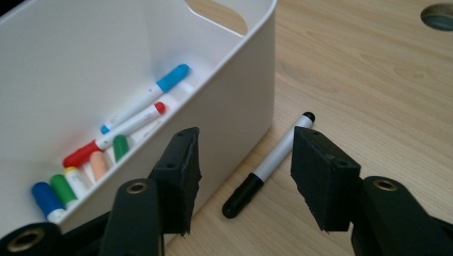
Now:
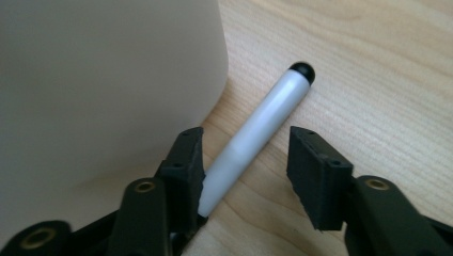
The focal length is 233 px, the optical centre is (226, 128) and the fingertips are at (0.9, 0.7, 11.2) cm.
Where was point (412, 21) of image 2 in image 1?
[364, 94]
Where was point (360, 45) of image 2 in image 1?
[339, 104]
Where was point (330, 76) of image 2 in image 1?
[324, 119]
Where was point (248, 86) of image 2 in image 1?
[281, 124]
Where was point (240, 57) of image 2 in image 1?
[277, 108]
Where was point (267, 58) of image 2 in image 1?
[290, 109]
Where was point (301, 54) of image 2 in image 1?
[308, 108]
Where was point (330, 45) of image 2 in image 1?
[323, 104]
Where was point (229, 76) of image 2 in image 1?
[271, 118]
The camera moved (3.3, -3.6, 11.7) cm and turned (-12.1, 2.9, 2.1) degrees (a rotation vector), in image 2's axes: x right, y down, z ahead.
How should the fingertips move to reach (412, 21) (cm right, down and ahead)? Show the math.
Match in image 1: (364, 94)
Lens distortion: small
With the camera's turn undone = (364, 94) rotated by (12.1, -2.9, -2.1) degrees = (353, 38)
Disparity in x = 353 - 412 = -59 px
Pixels from centre = 353 - 226 = 127 px
Depth = (focal length * move right - pixels from centre * move ahead) / disparity = (233 * 3.3 - 127 * 11.7) / (-59) = (768.9 - 1485.9) / (-59) = -717 / (-59) = 12.2 cm
Right of the camera ≈ 9.9 cm
Down from the camera ≈ -5.6 cm
Offset = (right, down, depth) - fingertips = (9.9, -5.6, 12.2) - (0.9, 0.7, 11.2) = (9.0, -6.3, 1.0) cm
If I closed now, would that point be between the fingertips? no
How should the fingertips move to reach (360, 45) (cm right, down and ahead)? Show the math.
Match in image 1: (339, 104)
Lens distortion: small
With the camera's turn undone = (339, 104) rotated by (12.1, -2.9, -2.1) degrees = (328, 49)
Disparity in x = 328 - 360 = -32 px
Pixels from centre = 328 - 226 = 102 px
Depth = (focal length * move right - pixels from centre * move ahead) / disparity = (233 * 3.3 - 102 * 11.7) / (-32) = (768.9 - 1193.4) / (-32) = -424.5 / (-32) = 13.3 cm
Right of the camera = (x - centre x) * depth / focal length = (360 - 226) * 13.3 / 233 = 7.6 cm
Down from the camera = (y - centre y) * depth / focal length = (45 - 128) * 13.3 / 233 = -4.7 cm
Offset = (right, down, depth) - fingertips = (7.6, -4.7, 13.3) - (0.9, 0.7, 11.2) = (6.7, -5.4, 2.1) cm
If I closed now, would that point be between the fingertips? no
